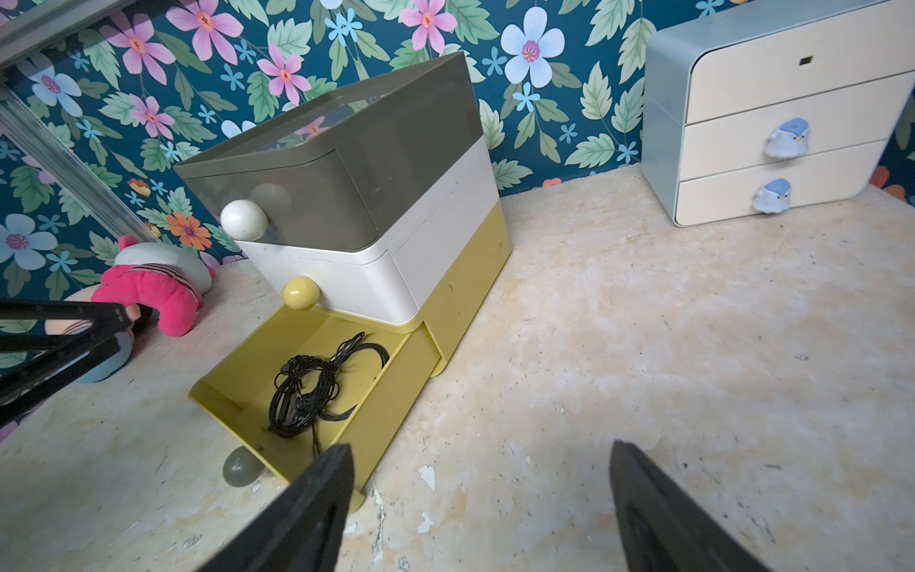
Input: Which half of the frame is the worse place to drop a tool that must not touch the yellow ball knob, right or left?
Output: Left
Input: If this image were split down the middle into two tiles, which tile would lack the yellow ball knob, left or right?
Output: Right
